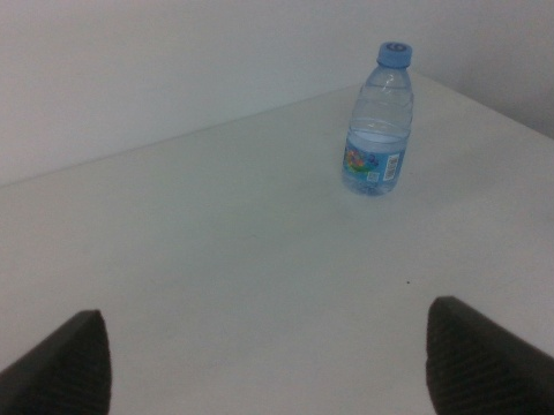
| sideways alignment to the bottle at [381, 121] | 12cm right |
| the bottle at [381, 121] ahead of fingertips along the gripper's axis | 43cm |
